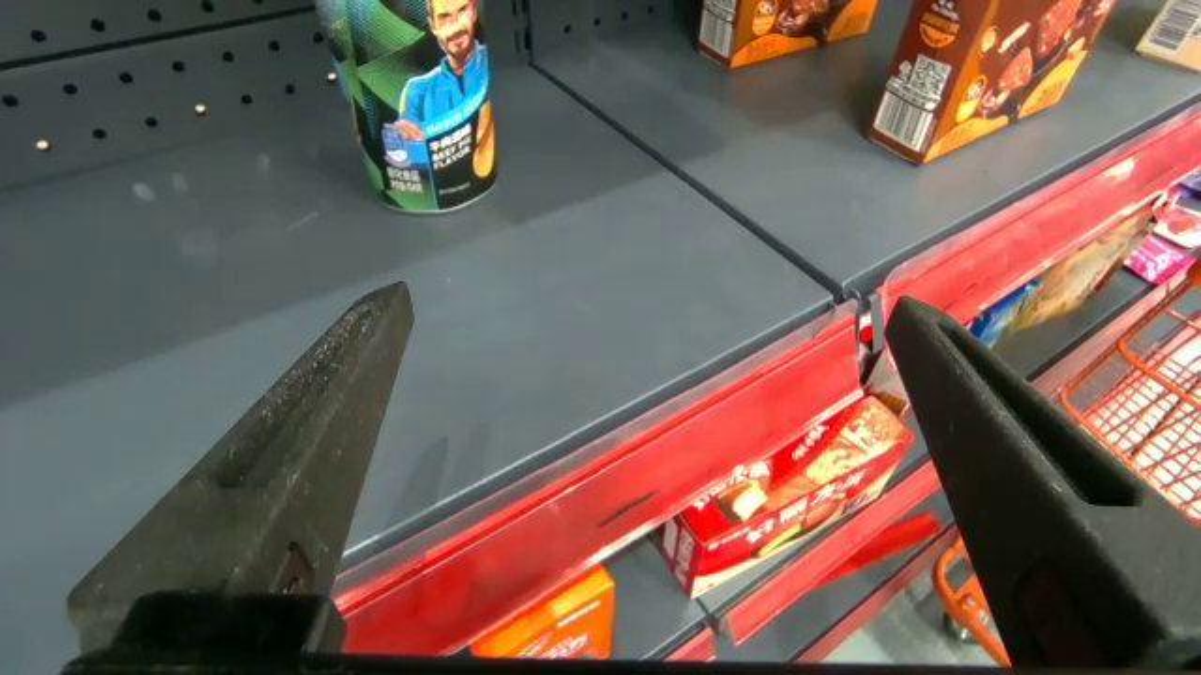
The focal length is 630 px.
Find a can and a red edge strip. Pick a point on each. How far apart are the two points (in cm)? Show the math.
Can: pixel (415, 68), depth ≈ 25.5 cm
Red edge strip: pixel (815, 565), depth ≈ 63.2 cm
Difference in the image plane ≈ 44.9 cm
Depth difference = 63.2 - 25.5 = 37.7 cm
Total distance = sqrt(difference in the image plane^2 + depth difference^2) = sqrt(44.9^2 + 37.7^2) = 58.6 cm
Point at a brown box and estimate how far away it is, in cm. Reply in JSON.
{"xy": [989, 53], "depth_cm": 30.3}
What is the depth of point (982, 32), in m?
0.289
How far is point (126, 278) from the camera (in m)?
0.277
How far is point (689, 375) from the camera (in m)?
0.240
